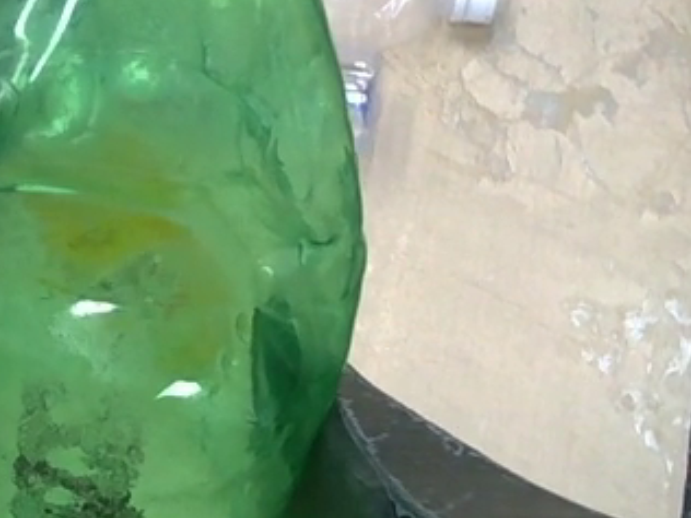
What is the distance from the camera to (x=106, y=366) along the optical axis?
0.294 feet

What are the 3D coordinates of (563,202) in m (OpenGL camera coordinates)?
(0.108, 0.031, -0.520)

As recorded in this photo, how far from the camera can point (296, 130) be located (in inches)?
3.75

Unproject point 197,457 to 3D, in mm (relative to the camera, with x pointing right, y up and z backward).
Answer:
(-15, -20, -97)

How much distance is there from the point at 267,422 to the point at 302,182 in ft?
0.08

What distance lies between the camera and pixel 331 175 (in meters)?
0.10

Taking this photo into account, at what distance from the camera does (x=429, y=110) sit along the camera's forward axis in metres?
0.54

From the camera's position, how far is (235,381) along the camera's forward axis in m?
0.10

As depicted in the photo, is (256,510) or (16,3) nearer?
(16,3)

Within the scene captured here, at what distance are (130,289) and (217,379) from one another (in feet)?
0.04

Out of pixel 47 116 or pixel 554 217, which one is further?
pixel 554 217

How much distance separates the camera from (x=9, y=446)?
92 mm

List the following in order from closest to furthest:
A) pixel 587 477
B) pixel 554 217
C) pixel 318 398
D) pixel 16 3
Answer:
1. pixel 16 3
2. pixel 318 398
3. pixel 587 477
4. pixel 554 217

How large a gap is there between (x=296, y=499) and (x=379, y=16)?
18.17 inches

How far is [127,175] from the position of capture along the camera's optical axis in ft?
0.29

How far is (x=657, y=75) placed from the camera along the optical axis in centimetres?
55.0

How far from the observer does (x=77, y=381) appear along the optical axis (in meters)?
0.09

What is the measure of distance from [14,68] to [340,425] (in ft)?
0.16

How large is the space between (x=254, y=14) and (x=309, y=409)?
1.66 inches

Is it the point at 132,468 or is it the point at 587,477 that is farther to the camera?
the point at 587,477

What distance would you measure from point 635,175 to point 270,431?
17.92 inches

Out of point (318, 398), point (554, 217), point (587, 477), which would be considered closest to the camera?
point (318, 398)

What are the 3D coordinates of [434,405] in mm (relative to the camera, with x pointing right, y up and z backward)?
(39, -69, -478)
